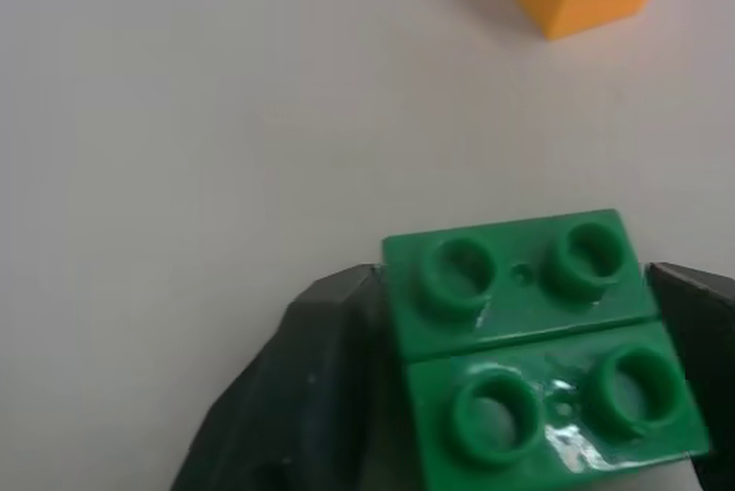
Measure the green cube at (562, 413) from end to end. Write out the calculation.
Physical size ≈ 3.5 cm
Opposite edges: (418, 440), (689, 391)
Size in the image = √((689 − 418)² + (440 − 391)²) = 275 px
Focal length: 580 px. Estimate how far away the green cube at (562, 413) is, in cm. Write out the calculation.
Distance from the camera = focal length × physical size / size in the image = 580 × 3.5 / 275 = 7.4 cm
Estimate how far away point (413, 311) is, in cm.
8.2
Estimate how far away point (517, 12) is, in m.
0.14
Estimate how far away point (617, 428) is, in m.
0.07
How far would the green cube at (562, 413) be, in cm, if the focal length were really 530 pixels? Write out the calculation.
Distance from the camera = focal length × physical size / size in the image = 530 × 3.5 / 275 = 6.7 cm
